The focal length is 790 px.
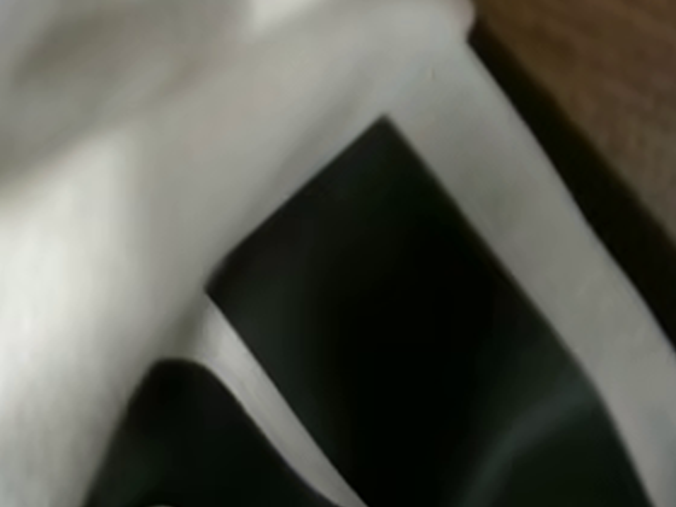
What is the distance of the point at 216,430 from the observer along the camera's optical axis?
0.095m

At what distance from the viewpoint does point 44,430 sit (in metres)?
0.076

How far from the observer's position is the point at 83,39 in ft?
0.260

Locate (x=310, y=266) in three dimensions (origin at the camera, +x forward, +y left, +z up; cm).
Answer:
(9.2, 0.3, -0.2)

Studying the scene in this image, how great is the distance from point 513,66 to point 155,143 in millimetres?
38

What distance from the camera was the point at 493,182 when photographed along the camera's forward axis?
9.1 cm

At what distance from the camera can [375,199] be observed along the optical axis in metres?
0.091

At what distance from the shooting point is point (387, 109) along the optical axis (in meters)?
0.087

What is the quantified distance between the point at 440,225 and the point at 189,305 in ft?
0.099

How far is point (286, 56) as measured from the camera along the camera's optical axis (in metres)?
0.084

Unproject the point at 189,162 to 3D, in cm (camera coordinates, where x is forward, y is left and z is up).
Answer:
(8.3, 1.6, 0.9)

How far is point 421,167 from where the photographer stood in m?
0.090

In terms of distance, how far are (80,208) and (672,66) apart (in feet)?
0.208

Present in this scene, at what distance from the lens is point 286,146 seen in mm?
86

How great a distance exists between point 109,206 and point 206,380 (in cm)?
2.5

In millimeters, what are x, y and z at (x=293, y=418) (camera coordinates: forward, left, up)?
(95, 6, -20)

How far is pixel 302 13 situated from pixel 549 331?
0.046 metres
